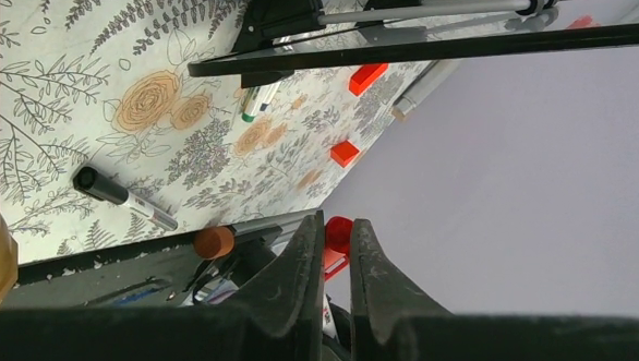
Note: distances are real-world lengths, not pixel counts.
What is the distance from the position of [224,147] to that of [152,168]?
73 millimetres

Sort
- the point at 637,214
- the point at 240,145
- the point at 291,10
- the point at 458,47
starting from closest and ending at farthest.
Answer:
the point at 458,47
the point at 291,10
the point at 240,145
the point at 637,214

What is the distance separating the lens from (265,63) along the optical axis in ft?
0.570

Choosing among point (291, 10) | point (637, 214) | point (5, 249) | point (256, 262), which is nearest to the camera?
point (5, 249)

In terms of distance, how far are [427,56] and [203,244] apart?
357 mm

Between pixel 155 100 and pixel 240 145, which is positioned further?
pixel 240 145

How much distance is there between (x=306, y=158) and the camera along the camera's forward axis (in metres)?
0.570

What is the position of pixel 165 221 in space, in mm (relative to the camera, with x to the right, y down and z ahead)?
(-109, 29, 340)

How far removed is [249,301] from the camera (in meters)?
0.076

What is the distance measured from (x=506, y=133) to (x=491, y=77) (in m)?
0.105

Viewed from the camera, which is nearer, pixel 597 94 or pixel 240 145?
pixel 240 145

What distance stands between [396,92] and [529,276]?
1.373ft

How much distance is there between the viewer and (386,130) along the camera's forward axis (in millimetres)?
881

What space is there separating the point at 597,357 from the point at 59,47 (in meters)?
0.195

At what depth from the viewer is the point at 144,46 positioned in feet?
0.686

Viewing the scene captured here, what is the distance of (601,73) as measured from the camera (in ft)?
2.558

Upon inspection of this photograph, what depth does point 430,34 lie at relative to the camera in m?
0.161

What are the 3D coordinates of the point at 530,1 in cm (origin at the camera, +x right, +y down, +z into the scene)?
(9.1, -7.7, 19.4)

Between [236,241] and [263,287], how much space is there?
1.565 feet

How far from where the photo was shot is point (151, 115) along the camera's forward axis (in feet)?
0.828

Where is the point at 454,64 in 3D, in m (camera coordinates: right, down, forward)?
(0.217, -0.186, 0.738)

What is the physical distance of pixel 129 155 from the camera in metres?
0.264

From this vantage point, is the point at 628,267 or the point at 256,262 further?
the point at 628,267
